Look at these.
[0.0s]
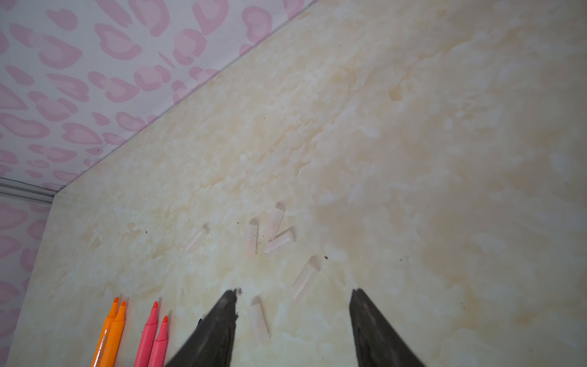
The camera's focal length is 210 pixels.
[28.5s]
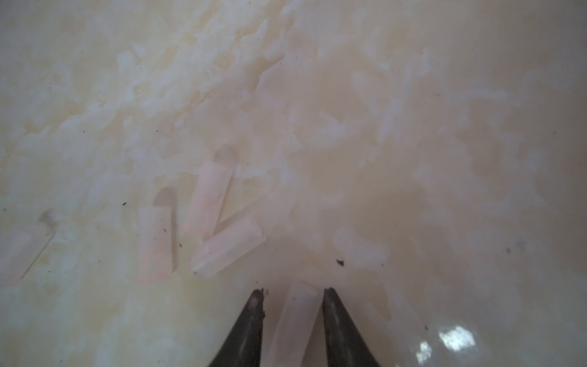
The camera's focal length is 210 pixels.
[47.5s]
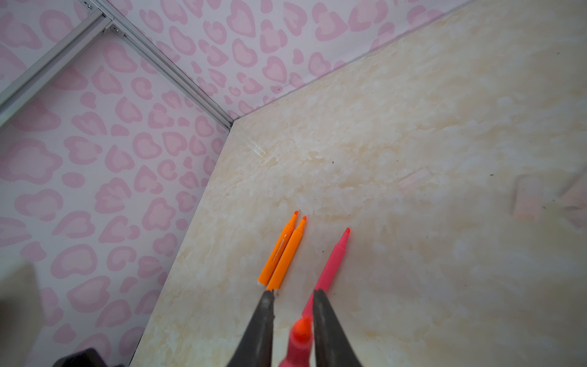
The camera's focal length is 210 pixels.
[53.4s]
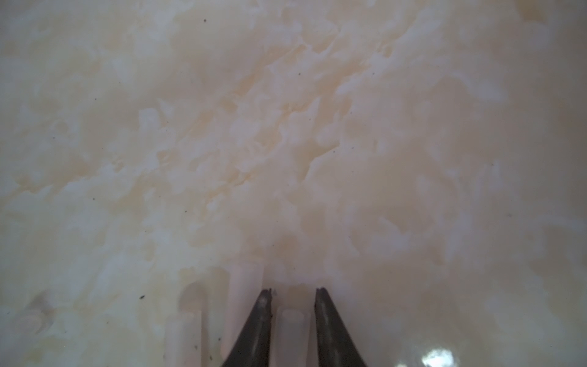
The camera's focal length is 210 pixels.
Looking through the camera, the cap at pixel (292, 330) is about 97 mm away.
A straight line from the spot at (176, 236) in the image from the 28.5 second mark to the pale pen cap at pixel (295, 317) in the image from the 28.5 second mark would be 77 mm long.
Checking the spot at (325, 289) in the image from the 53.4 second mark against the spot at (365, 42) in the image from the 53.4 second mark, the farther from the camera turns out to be the spot at (365, 42) in the image from the 53.4 second mark.
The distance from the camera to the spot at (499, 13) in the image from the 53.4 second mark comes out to 111 mm.
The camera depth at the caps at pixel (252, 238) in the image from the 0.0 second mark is 267 mm.
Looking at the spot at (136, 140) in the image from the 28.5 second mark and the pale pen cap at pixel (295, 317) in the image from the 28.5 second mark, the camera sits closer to the pale pen cap at pixel (295, 317) in the image from the 28.5 second mark.
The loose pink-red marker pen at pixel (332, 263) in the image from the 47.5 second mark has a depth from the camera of 266 mm.
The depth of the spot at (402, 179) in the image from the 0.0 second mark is 214 mm.
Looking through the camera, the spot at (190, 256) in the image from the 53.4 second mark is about 108 mm away.
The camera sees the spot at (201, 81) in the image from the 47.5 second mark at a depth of 669 mm.
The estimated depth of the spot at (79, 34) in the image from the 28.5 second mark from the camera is 154 mm.
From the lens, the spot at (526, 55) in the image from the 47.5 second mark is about 251 mm away.
